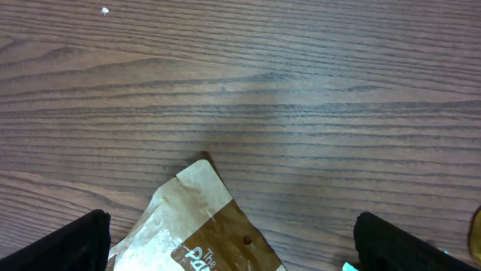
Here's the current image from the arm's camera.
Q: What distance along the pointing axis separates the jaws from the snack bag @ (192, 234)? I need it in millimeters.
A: approximately 64 millimeters
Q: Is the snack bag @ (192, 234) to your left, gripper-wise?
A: yes
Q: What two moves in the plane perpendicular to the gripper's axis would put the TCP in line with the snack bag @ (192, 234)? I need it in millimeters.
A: 35 millimeters to the left, 74 millimeters down
